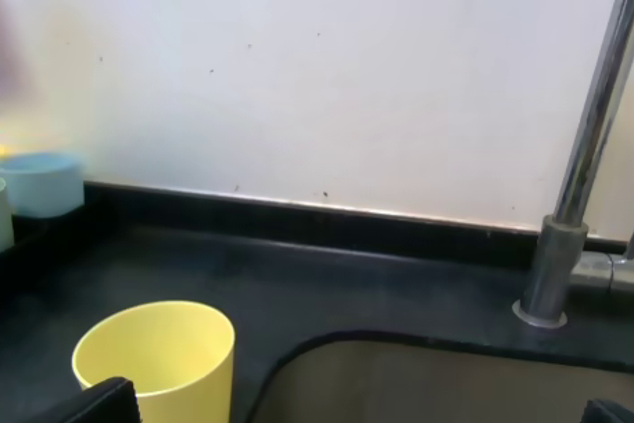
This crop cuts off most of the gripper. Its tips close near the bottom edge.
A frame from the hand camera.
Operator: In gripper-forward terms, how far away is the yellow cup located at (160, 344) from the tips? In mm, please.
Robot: 143 millimeters
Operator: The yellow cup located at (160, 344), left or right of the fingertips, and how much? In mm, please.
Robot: left by 122 millimeters
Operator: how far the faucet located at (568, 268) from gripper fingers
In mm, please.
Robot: 335 millimeters
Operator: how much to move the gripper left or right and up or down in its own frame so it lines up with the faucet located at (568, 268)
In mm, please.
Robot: right by 172 millimeters, then down by 115 millimeters
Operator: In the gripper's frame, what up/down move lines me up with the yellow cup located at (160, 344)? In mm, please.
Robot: down by 101 millimeters
